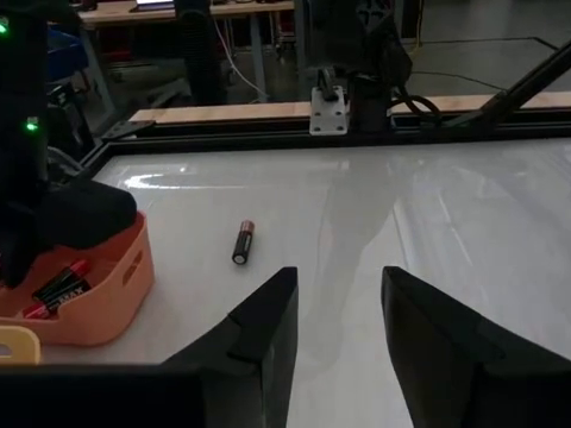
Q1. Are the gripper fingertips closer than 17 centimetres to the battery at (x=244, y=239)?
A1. no

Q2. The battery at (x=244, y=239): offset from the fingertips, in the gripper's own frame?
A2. left 6.2 centimetres, down 8.2 centimetres and forward 22.5 centimetres

